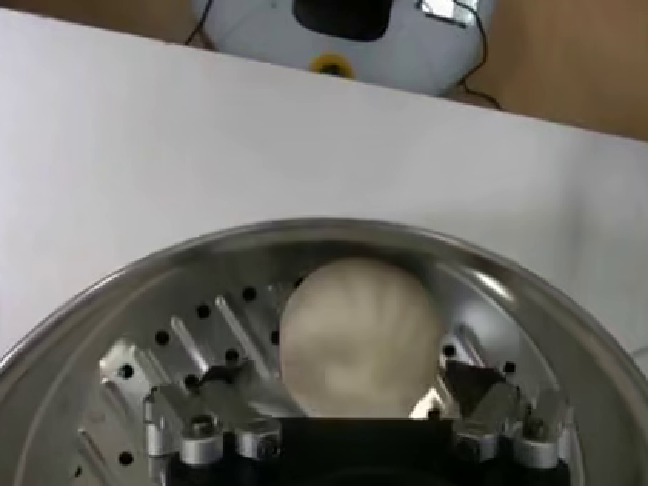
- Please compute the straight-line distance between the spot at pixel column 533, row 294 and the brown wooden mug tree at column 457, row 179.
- not visible
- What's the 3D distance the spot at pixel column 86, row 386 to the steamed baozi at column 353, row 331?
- about 13 centimeters
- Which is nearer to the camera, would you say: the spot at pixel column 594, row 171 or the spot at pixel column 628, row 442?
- the spot at pixel column 628, row 442
